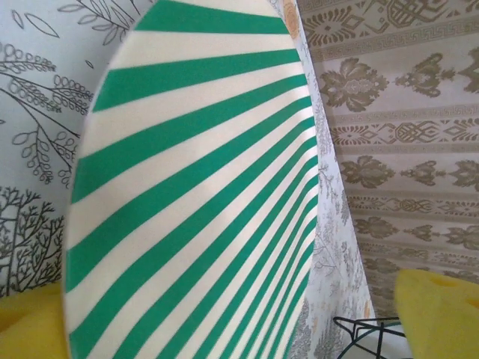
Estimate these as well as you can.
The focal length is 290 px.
The plate @ (x=195, y=188): left or right of the hand? Format: JSON
Answer:
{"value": "left"}
In the end effector frame, what up/down move lines me up with the plate @ (x=195, y=188)? (Unit: mm) No need to be exact. Format: JSON Positive means down.
Answer:
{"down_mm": -6}
Give the along-axis distance from the fingertip plane to the plate @ (x=195, y=188). (Unit: mm) No need to be exact. Format: JSON
Answer:
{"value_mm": 56}
